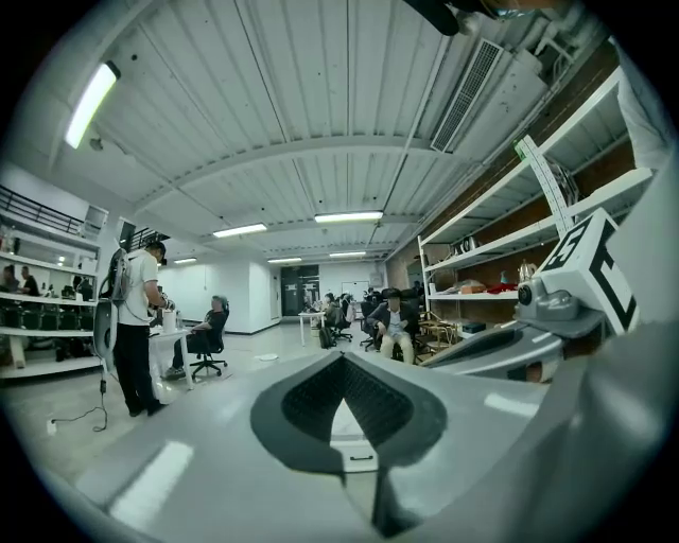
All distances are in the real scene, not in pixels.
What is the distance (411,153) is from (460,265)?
163.6cm

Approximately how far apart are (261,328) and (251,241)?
2.859m

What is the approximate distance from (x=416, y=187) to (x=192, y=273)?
278.38 inches

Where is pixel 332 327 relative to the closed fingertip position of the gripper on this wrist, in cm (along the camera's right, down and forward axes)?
(-26.4, 130.1, 380.6)

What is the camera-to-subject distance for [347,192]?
8.470 ft

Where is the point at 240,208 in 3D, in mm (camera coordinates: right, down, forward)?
(-1995, -1273, 2695)

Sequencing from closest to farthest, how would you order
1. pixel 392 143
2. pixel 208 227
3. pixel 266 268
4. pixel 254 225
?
pixel 392 143, pixel 254 225, pixel 208 227, pixel 266 268

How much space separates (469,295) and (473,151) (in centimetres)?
159.5

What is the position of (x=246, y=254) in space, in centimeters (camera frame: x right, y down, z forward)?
(-308.2, -62.8, 468.6)

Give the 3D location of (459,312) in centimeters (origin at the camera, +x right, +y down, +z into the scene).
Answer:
(188.5, 62.7, 221.7)

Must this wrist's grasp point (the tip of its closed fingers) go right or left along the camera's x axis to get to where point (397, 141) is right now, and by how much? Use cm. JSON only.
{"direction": "right", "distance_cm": 60.3}

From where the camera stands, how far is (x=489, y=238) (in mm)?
1561

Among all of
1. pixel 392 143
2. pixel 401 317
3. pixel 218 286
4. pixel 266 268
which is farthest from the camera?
pixel 266 268

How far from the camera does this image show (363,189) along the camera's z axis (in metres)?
2.495

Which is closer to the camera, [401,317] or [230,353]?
[401,317]

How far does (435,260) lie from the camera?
2.986 m

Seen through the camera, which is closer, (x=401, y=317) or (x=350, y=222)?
(x=401, y=317)

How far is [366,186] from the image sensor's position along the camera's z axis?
2.414 metres

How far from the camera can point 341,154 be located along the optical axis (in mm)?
1755

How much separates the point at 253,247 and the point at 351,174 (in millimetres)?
4172

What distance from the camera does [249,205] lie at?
264.4cm

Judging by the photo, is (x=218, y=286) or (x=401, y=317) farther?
(x=218, y=286)

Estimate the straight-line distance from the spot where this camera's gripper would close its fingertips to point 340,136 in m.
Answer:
2.092

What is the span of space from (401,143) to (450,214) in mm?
1568

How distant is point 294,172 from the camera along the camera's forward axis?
200.1 centimetres

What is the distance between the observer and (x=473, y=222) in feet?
4.998

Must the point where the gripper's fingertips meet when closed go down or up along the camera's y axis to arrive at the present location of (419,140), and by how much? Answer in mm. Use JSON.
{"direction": "up", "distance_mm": 1617}
